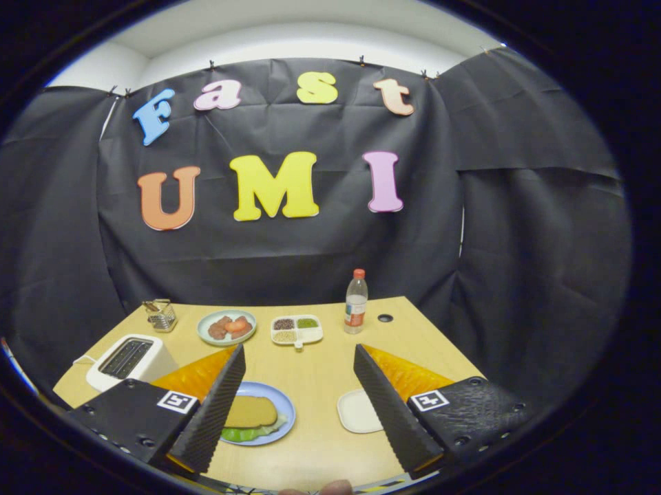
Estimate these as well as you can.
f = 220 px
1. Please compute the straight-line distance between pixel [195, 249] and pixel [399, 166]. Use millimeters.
972 mm
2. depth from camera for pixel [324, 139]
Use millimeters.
828 mm
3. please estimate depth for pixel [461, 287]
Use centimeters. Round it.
96 cm
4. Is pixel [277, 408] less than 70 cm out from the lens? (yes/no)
Yes
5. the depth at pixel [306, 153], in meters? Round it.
0.83 m
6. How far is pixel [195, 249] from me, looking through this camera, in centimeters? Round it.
82 cm
